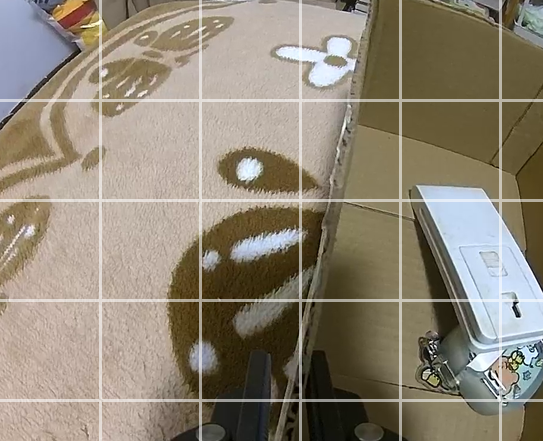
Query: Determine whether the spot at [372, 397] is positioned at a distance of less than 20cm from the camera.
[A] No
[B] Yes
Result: [B]
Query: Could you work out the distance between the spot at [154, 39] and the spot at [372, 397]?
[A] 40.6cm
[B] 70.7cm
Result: [A]
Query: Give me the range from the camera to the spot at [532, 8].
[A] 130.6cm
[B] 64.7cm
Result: [B]
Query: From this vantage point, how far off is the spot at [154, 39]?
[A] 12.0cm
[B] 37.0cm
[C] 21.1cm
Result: [B]
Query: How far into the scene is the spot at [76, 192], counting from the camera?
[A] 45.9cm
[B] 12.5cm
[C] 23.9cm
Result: [C]
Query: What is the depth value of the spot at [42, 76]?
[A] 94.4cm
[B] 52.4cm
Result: [A]
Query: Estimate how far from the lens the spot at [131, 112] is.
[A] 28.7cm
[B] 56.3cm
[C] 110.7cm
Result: [A]
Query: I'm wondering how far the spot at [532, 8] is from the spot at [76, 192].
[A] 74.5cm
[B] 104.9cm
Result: [B]
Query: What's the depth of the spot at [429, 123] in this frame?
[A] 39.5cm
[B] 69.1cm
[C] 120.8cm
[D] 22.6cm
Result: [D]
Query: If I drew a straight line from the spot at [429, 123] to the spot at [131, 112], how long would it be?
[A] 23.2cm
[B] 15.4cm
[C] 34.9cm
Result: [A]
